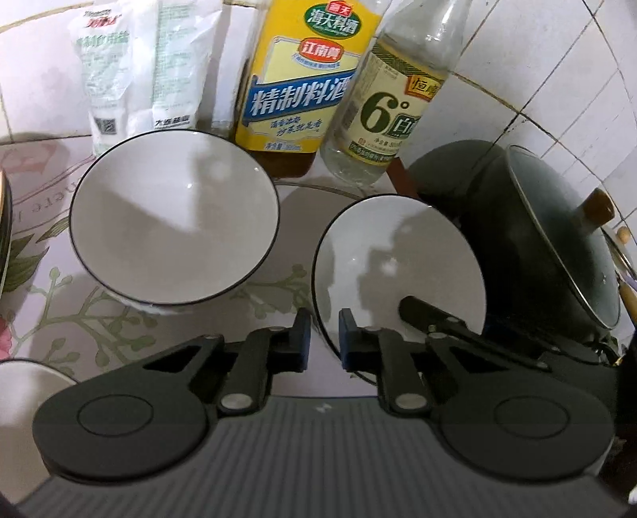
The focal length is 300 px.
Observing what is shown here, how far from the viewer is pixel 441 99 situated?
0.921 feet

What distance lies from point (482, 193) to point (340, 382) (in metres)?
0.229

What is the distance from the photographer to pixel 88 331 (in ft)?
0.455

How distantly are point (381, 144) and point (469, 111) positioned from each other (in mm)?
159

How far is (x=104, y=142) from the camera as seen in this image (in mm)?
172

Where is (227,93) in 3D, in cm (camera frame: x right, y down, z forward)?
(-8.0, -13.1, 21.9)

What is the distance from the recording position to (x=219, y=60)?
18.8 centimetres

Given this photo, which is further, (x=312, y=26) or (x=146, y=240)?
(x=146, y=240)

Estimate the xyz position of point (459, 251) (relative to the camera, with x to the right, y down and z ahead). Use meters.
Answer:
(0.099, 0.002, 0.199)

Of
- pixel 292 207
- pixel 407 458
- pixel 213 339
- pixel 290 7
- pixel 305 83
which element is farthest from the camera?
pixel 292 207

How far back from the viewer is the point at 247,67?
0.181 metres

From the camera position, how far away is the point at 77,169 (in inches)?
7.11

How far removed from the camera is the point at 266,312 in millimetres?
204

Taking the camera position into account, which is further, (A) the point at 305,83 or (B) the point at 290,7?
(A) the point at 305,83

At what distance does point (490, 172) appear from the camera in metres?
0.274

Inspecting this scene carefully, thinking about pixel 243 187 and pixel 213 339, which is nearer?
pixel 213 339

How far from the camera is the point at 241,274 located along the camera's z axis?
0.493 ft

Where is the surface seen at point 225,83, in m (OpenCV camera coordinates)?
(-0.080, -0.136, 0.211)

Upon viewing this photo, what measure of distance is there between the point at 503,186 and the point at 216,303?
270 millimetres

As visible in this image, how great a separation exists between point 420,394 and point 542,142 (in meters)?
0.514

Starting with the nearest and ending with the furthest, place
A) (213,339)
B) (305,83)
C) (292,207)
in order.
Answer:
(213,339)
(305,83)
(292,207)

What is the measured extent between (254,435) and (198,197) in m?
0.173

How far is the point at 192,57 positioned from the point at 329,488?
0.233 metres
